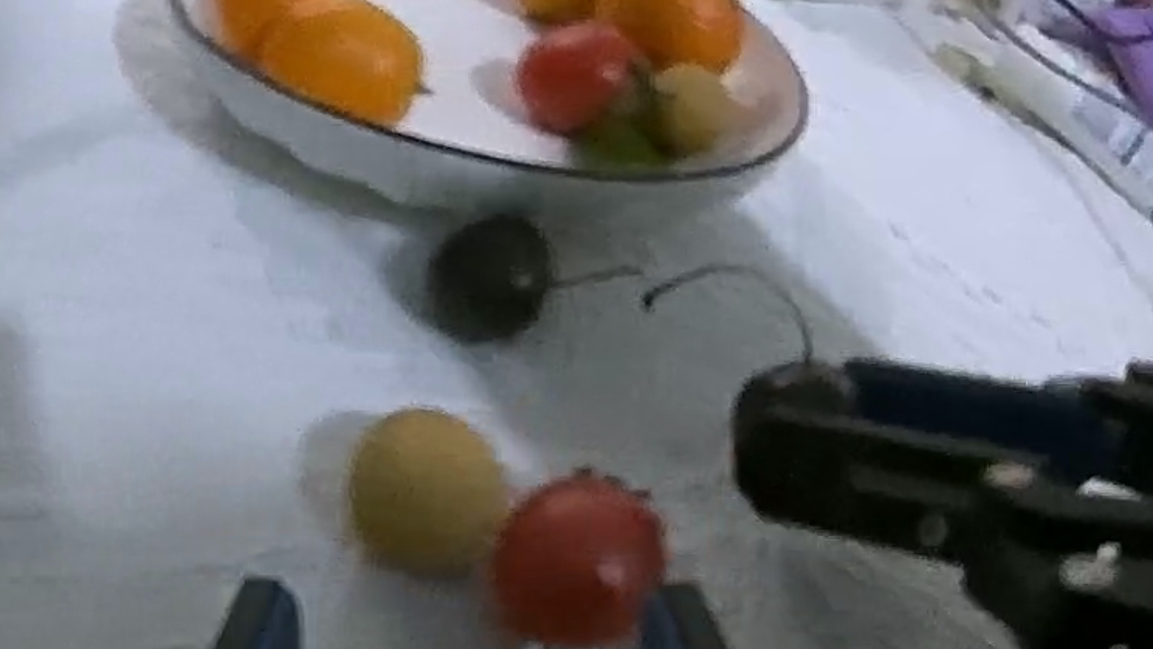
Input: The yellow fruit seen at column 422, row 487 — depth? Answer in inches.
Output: around 5.7 in
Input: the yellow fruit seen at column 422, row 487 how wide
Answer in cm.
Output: around 2.6 cm
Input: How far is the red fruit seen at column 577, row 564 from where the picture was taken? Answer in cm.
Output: around 13.8 cm
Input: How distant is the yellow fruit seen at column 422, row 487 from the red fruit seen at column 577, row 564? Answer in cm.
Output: around 2.6 cm
